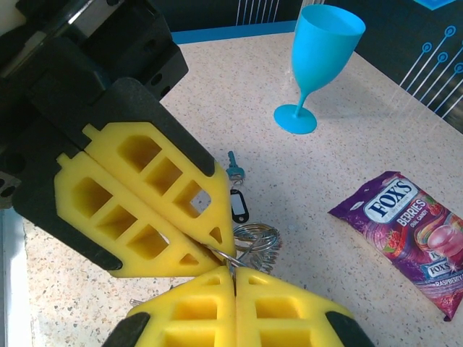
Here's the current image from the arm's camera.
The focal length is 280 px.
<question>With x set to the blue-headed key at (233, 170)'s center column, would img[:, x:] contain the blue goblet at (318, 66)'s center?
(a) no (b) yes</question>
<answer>(b) yes</answer>
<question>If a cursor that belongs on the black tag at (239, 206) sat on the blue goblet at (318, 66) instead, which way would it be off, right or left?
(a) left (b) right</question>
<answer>(b) right</answer>
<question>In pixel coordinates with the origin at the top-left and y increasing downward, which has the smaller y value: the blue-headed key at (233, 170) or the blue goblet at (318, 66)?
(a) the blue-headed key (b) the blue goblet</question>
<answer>(b) the blue goblet</answer>
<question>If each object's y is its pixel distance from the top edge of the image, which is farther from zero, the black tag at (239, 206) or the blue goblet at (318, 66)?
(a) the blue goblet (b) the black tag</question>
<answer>(b) the black tag</answer>
